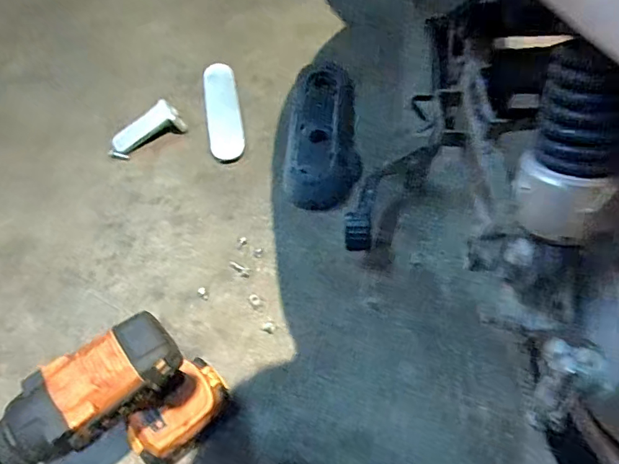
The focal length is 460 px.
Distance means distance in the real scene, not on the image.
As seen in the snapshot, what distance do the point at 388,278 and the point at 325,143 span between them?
9.24 inches

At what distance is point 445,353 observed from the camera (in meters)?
0.570

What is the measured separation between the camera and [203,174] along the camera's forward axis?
0.723 metres

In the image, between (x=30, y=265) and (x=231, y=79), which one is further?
(x=231, y=79)

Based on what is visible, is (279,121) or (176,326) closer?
(176,326)

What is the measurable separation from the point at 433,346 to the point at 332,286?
0.486ft

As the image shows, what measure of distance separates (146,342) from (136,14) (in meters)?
0.880

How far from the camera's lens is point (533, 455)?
50.7 centimetres

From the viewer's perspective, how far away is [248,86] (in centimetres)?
82.6

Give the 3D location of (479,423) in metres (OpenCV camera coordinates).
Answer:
(0.195, 0.220, 0.529)

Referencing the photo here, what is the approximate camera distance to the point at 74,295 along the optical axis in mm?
627

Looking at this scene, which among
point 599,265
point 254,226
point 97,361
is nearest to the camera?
point 599,265

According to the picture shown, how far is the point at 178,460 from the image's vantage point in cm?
51.4

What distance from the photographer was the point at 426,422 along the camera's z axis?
0.534m

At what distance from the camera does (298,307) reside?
23.80 inches

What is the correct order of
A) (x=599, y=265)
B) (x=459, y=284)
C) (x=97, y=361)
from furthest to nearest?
(x=459, y=284) > (x=97, y=361) > (x=599, y=265)

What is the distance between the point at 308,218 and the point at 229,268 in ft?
0.439

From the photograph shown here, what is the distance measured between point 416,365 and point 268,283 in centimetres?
21.7

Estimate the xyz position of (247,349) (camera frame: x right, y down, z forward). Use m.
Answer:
(-0.078, 0.147, 0.578)

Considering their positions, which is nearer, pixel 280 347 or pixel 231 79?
pixel 280 347

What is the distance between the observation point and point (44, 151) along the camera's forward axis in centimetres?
77.7

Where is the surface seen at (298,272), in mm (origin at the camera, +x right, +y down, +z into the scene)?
(-15, 55, 632)

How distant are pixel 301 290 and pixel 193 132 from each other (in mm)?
340
